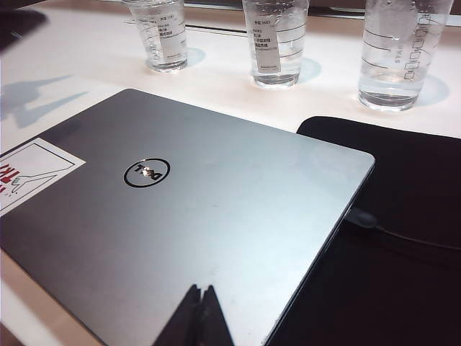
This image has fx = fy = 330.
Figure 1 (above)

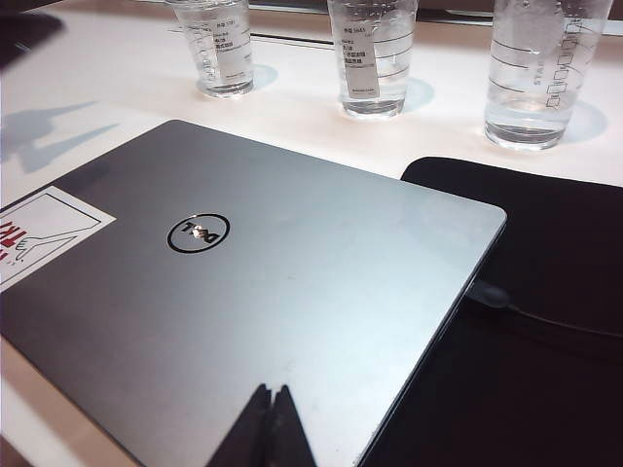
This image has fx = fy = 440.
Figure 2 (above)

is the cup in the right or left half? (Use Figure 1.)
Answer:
right
